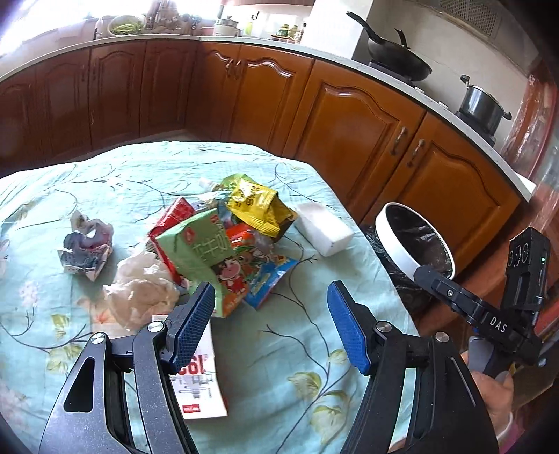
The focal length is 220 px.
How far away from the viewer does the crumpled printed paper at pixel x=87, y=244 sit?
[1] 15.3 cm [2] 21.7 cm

[1] 15.3 cm

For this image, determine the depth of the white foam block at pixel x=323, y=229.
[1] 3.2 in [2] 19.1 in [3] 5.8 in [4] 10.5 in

[4] 10.5 in

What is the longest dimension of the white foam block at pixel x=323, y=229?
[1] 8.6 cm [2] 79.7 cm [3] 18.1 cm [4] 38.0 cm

[1] 8.6 cm

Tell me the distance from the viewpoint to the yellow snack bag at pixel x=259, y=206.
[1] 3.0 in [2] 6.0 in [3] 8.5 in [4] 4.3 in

[3] 8.5 in

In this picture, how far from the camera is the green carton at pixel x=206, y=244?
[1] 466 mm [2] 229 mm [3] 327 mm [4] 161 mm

[4] 161 mm

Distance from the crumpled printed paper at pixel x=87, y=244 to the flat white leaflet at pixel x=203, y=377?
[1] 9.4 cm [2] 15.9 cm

[2] 15.9 cm

